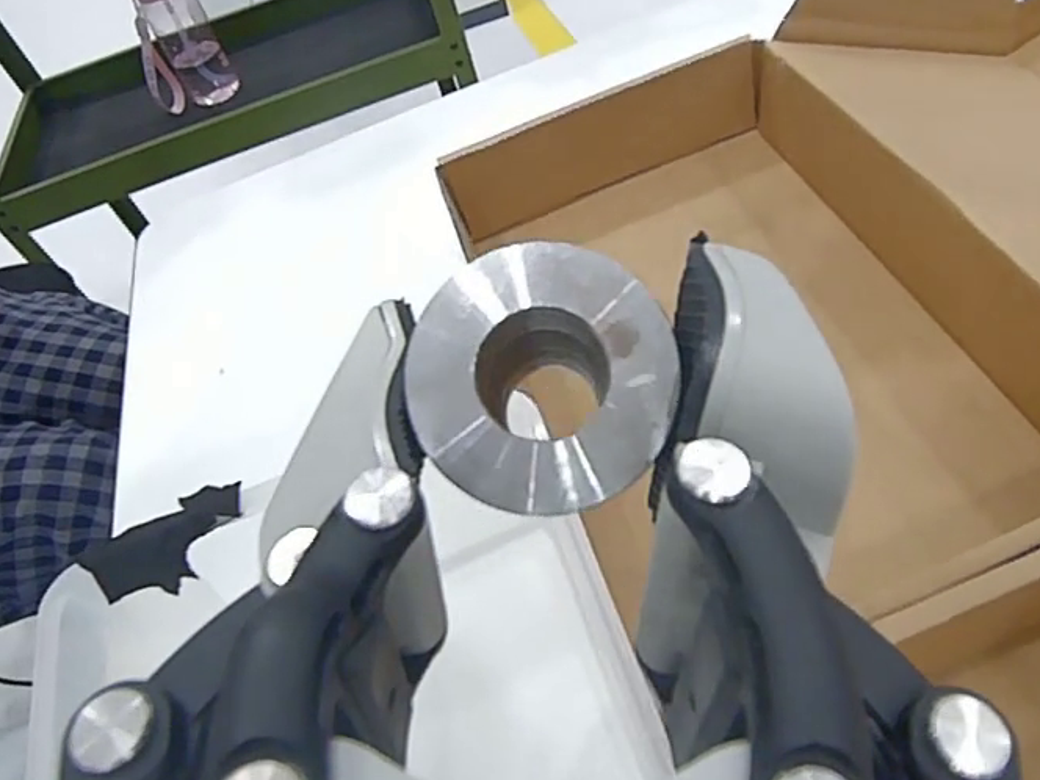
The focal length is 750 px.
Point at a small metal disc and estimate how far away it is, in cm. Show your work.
Pixel: (517, 310)
Edges: (404, 379), (677, 379)
Apparent size = 677 - 404 = 273 px
True size ~ 3.9 cm
Depth = focal length * true size / apparent size = 750 * 3.9 / 273 = 10.7 cm
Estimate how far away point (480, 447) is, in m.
0.105
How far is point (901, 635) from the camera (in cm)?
22.4
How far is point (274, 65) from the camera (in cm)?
113.3
